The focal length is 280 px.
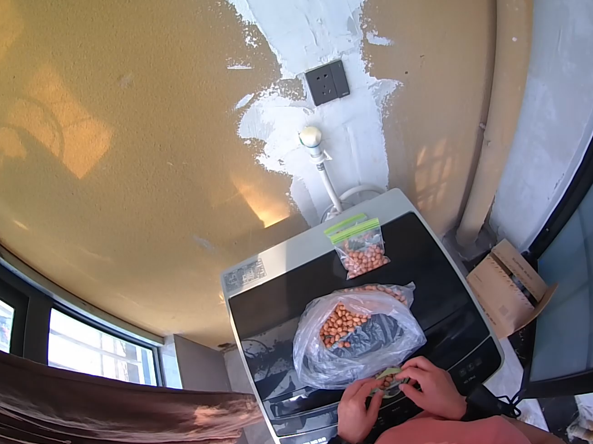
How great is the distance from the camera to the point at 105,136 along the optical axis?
1.500 feet

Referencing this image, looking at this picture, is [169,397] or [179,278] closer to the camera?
[169,397]

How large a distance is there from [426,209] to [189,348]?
1319mm

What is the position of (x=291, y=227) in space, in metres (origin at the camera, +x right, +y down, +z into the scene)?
(-0.017, 0.018, 0.878)

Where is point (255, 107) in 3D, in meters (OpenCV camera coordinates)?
(-0.087, -0.241, 0.548)

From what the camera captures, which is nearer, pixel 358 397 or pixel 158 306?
pixel 358 397

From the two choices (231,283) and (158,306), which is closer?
(231,283)

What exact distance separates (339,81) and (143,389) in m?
0.688

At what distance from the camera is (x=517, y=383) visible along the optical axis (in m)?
0.824

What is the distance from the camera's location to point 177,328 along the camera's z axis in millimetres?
1157

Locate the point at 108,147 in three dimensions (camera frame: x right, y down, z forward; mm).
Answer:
(-400, -158, 477)

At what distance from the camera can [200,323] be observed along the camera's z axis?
3.898ft

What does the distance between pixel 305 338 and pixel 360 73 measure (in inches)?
22.73

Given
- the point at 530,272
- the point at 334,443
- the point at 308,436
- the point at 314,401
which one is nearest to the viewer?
the point at 334,443

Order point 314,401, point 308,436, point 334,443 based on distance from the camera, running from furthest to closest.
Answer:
point 314,401
point 308,436
point 334,443

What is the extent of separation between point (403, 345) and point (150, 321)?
1027mm

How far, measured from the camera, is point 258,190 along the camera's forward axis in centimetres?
72.3

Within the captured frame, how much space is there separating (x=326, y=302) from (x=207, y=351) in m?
1.214

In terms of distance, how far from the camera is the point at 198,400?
41.4 centimetres

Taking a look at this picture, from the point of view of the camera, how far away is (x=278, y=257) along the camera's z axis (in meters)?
0.698

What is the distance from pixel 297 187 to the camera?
0.762 metres

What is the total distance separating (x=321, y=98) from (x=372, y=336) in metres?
0.530

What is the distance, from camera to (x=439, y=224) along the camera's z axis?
1.265 meters
